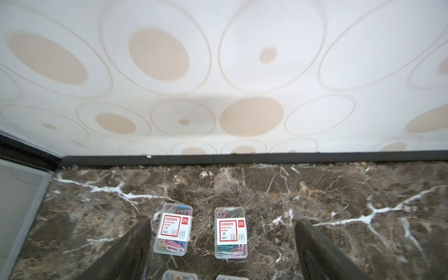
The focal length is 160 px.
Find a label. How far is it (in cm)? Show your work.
Position in the image: (231, 226)
Opposite edges: (216, 231), (246, 231)
Size in the image = 246 - 216 = 30 px
Actual size ≈ 4.8 cm
Depth = focal length * actual size / size in the image = 160 * 4.8 / 30 = 25.6 cm
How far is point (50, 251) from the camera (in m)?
0.27
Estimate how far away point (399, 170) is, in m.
0.32
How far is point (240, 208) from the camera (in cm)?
27.1
